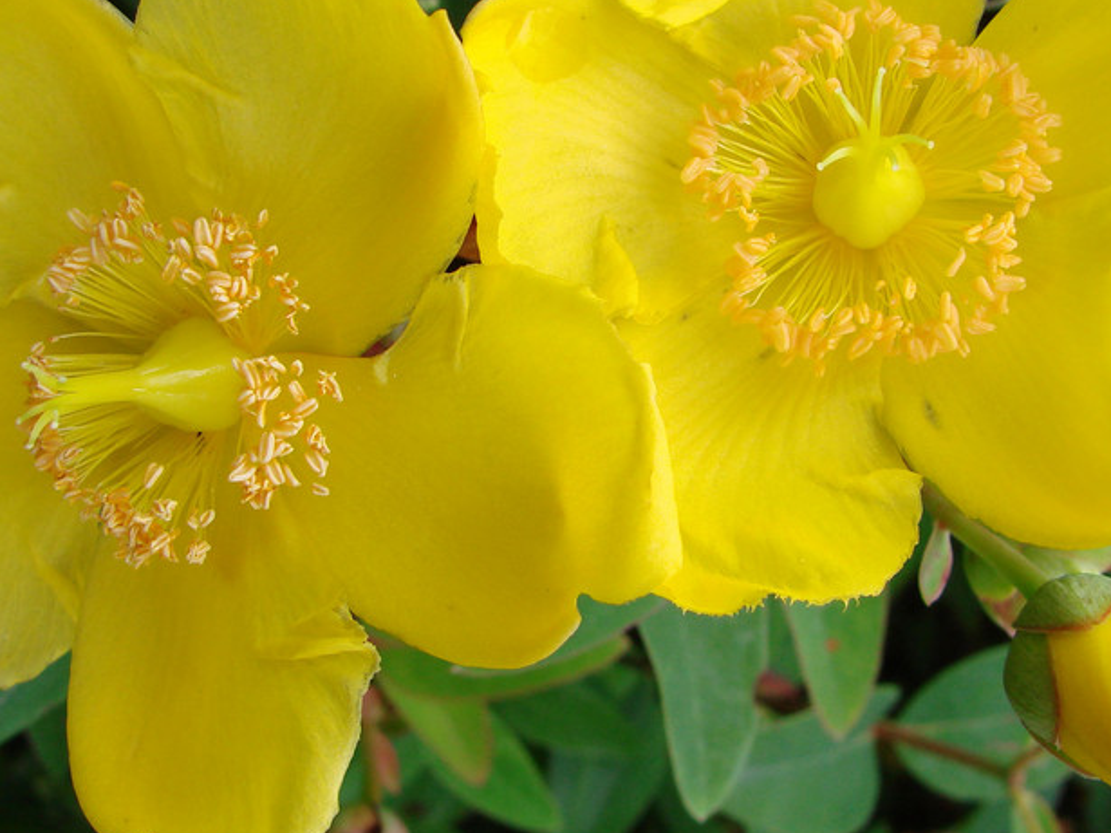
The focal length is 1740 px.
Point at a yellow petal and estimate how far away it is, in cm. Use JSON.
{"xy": [313, 87], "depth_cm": 11.4}
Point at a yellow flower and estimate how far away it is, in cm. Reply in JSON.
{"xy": [203, 374], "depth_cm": 11.7}
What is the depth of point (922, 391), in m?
0.13
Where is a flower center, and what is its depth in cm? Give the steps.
Pixel: (174, 378)
Edge pixels: (138, 194), (185, 559)
Apparent span = sqrt((185 - 138)**2 + (559 - 194)**2) = 368 px
Physical span ~ 2.5 cm
Distance from the camera = focal length * physical span / apparent span = 1740 * 2.5 / 368 = 11.8 cm
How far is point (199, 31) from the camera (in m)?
0.11
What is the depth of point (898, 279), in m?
0.13
